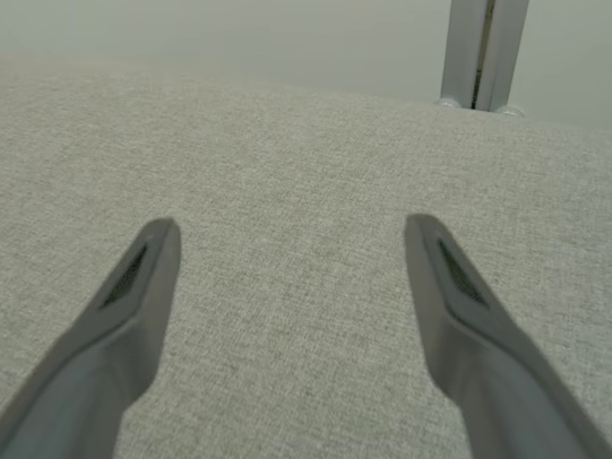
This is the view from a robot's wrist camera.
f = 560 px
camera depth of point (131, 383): 8.2 cm
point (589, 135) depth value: 31.6 cm
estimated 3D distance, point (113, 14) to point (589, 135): 67.3 cm
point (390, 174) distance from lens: 27.1 cm
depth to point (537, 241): 23.1 cm
